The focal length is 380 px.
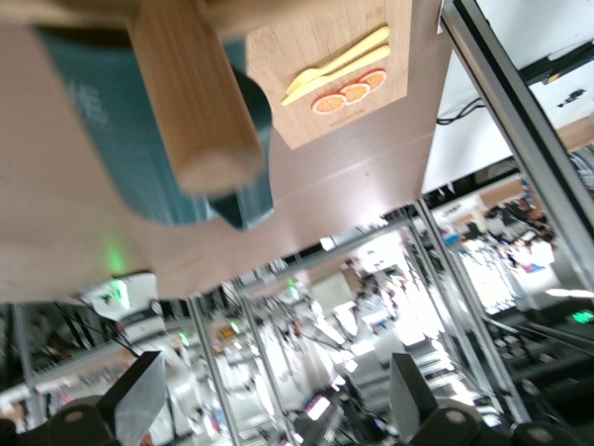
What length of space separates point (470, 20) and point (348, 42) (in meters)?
0.171

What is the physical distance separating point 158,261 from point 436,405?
3.693ft

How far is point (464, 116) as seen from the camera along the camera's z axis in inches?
37.81

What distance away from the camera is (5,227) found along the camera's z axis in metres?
0.649

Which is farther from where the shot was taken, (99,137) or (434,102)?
(434,102)

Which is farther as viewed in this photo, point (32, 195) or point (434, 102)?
point (434, 102)

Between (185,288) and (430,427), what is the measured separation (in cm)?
163.5

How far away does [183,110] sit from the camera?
0.316 feet

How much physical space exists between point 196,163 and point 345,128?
28.38 inches

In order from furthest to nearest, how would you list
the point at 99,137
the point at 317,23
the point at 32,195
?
the point at 32,195 > the point at 317,23 > the point at 99,137

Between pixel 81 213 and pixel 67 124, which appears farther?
pixel 81 213

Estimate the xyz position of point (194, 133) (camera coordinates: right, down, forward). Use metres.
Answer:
(-0.025, -0.022, 0.094)

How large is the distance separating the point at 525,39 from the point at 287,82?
513 mm

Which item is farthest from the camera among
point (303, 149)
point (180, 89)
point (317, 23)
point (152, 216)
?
point (303, 149)

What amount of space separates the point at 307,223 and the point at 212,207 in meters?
1.200

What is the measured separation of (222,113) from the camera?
0.096 metres

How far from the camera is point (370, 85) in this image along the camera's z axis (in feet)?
2.042

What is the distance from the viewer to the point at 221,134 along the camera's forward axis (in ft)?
0.310

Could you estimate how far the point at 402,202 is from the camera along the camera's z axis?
5.479 ft

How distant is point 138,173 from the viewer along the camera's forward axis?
6.48 inches

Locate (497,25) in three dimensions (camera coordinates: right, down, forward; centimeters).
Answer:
(34.3, -33.8, 65.1)

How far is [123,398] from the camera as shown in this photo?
0.116 m

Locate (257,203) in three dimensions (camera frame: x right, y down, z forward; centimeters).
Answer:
(-1.8, -0.9, 18.0)
